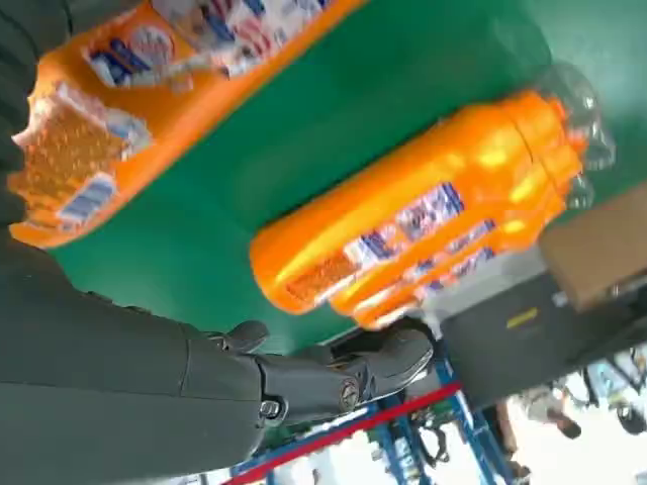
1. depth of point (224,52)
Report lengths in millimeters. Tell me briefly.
156 millimeters from the camera.
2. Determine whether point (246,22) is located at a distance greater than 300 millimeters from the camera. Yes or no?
No.
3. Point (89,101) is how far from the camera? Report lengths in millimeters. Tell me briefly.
155 millimeters from the camera.
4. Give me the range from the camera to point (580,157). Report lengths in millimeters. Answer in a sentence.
Its depth is about 382 millimeters.
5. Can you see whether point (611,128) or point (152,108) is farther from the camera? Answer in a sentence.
Point (611,128) is deeper.
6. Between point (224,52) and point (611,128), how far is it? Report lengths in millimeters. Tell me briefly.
roughly 444 millimeters
